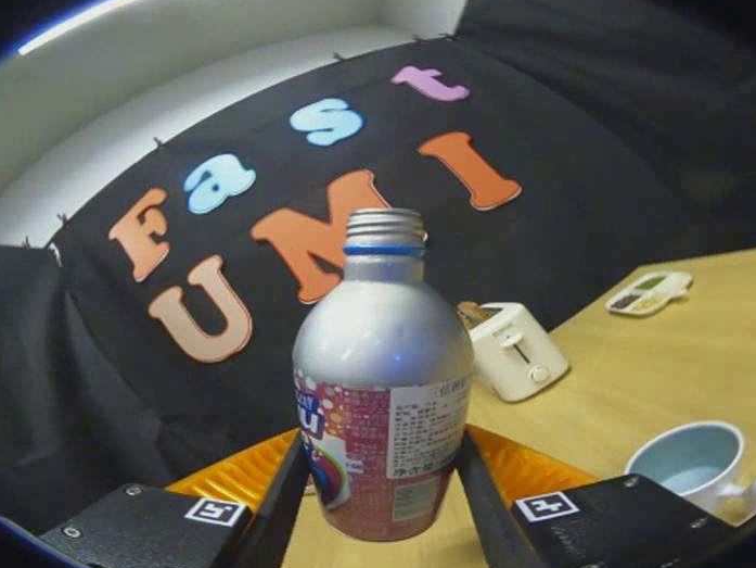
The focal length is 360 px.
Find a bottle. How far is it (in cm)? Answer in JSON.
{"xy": [382, 349], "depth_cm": 10.3}
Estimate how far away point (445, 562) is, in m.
0.27
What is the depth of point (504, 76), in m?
0.80
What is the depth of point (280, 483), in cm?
10.0
